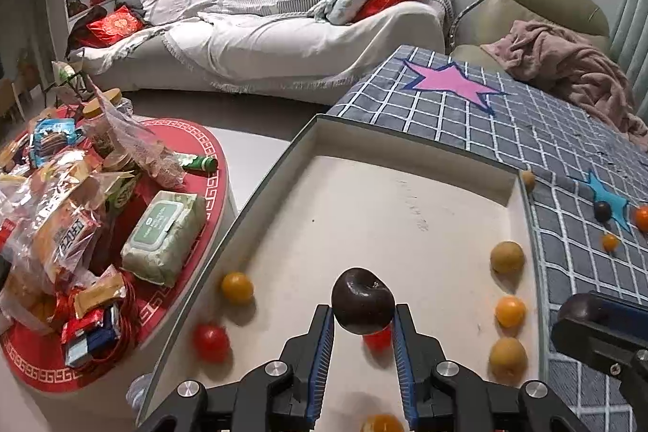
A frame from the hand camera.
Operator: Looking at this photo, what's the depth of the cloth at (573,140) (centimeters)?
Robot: Estimated at 40.8 cm.
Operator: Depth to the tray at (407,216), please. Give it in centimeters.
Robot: I'd say 24.0 cm.
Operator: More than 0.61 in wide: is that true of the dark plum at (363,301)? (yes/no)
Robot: Yes
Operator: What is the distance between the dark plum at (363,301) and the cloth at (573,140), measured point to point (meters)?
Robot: Around 0.522 m.
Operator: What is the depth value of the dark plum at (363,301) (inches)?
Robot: Somewhere near 4.4 in.
